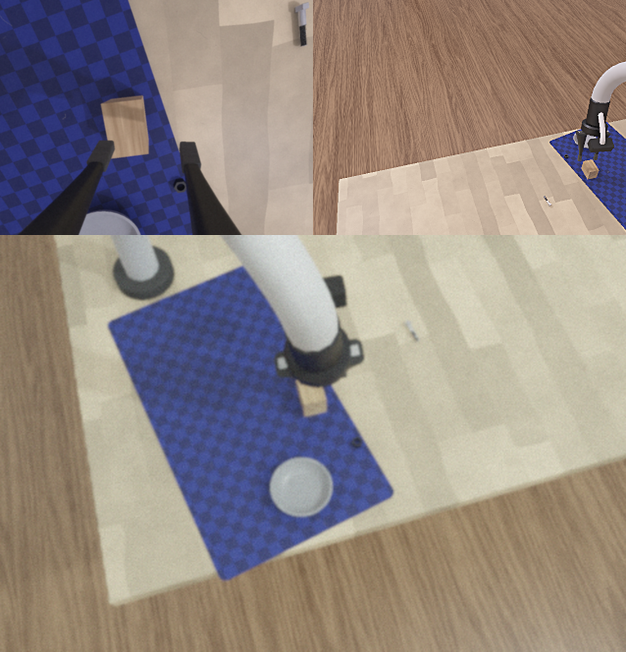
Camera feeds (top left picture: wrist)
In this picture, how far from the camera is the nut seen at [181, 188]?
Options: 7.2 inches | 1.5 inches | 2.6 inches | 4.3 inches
7.2 inches
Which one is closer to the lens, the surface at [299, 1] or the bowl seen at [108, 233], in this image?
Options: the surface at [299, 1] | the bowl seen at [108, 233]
the surface at [299, 1]
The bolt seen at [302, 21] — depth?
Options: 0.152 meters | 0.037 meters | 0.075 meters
0.152 meters
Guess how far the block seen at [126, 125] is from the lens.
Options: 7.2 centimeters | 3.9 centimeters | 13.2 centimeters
13.2 centimeters
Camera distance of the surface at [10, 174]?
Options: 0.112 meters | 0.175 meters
0.175 meters
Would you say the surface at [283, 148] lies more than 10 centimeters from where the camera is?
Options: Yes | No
Yes
